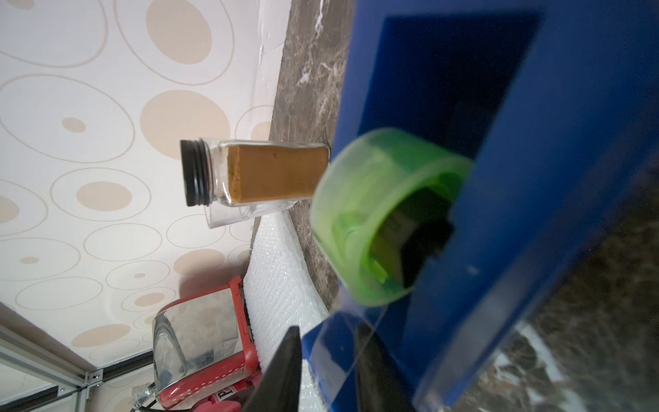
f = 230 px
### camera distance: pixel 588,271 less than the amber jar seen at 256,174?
yes

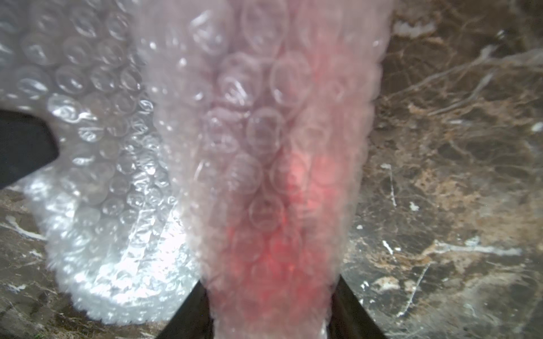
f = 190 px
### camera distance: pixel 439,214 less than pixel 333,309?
no

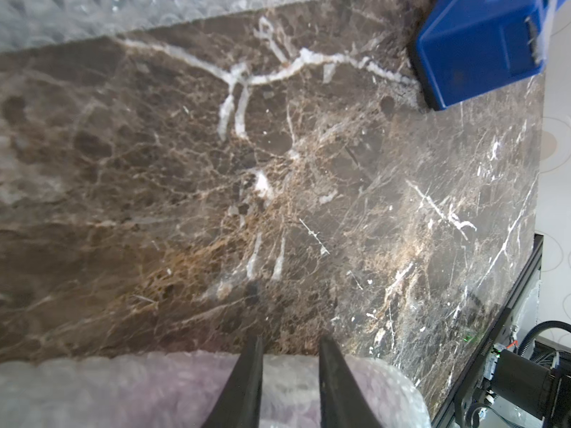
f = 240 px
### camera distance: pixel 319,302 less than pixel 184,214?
no

